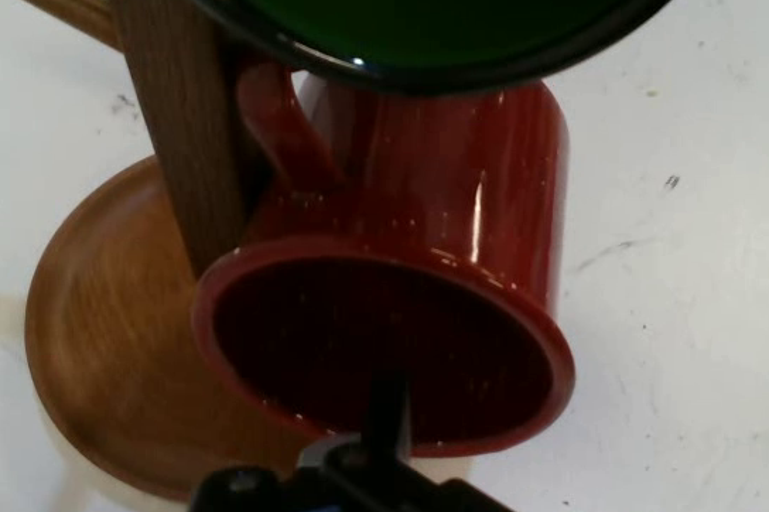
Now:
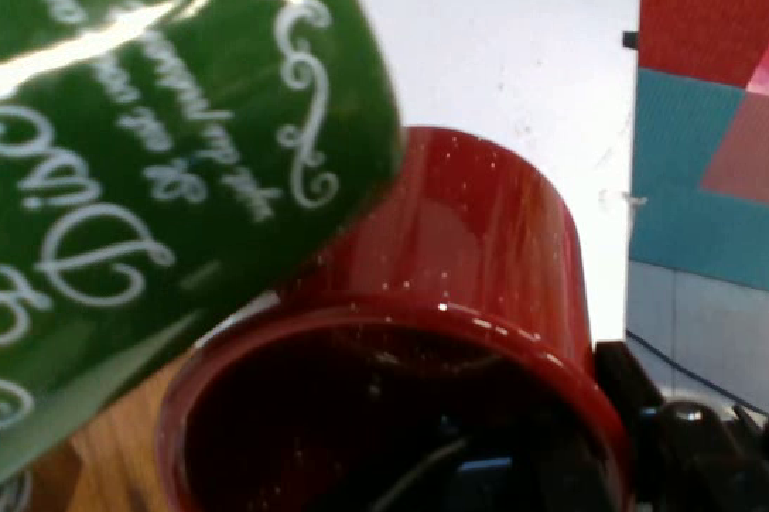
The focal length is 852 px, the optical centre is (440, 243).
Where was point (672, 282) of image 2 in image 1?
out of view
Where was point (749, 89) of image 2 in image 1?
out of view
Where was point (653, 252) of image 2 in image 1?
hidden
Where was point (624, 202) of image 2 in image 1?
out of view
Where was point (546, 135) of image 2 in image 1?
[740, 8]
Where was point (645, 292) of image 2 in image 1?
hidden
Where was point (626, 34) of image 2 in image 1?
out of view
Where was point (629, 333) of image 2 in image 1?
hidden
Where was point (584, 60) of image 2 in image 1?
out of view
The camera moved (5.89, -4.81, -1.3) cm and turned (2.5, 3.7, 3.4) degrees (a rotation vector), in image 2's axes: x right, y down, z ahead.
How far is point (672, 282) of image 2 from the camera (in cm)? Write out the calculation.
Match in image 1: out of view, so can't triangulate
Depth by eye ≈ 110.8 cm
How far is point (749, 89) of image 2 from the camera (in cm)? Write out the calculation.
Match in image 1: out of view, so can't triangulate
Depth by eye ≈ 86.5 cm
